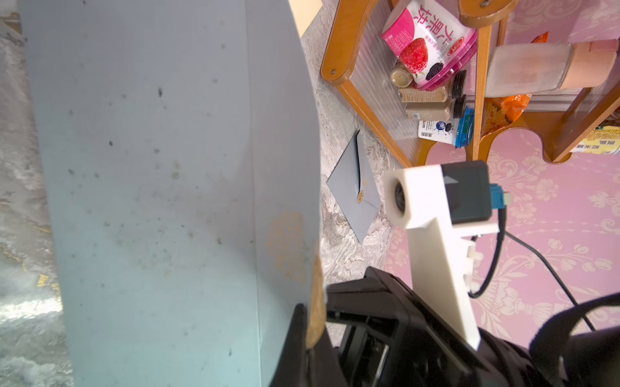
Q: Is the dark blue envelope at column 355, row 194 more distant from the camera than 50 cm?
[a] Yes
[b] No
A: b
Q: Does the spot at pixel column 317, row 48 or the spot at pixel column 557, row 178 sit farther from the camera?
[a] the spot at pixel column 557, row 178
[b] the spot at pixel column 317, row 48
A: a
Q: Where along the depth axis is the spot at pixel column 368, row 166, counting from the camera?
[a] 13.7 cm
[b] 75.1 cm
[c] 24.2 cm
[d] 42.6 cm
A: d
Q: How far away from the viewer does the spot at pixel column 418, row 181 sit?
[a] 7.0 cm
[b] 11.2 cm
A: b
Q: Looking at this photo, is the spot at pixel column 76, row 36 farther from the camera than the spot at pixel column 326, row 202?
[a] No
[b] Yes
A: a
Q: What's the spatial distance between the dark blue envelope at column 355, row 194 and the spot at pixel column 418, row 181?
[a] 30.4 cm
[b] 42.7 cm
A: a
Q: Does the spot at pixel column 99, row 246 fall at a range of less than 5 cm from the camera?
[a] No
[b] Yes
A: a
